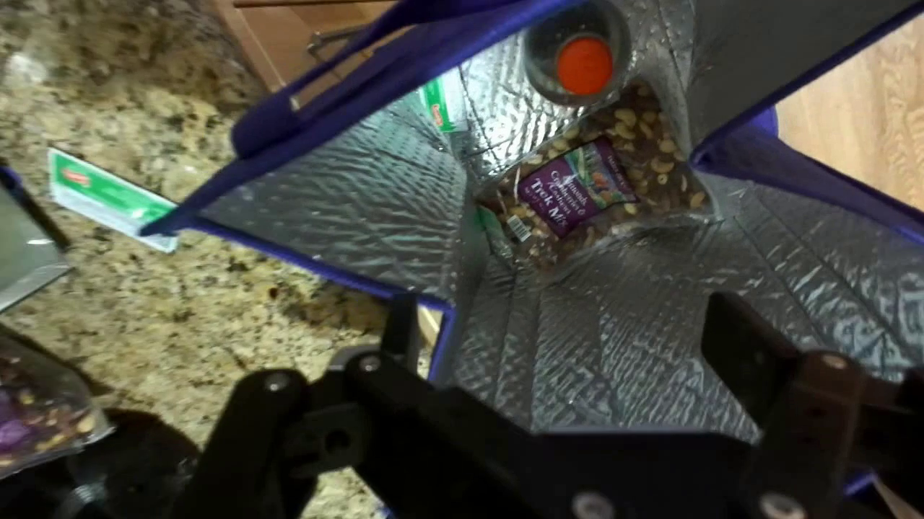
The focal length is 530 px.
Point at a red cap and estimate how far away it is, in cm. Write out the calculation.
Pixel: (586, 67)
Edge pixels: (584, 37), (584, 95)
Size in pixels = 95 − 37 = 58 px
True size ≈ 5.0 cm
Depth = focal length × true size ÷ size in pixels = 530 × 5.0 ÷ 58 = 45.7 cm
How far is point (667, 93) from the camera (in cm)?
47.9
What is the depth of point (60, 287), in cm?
43.1
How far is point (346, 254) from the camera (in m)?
0.237
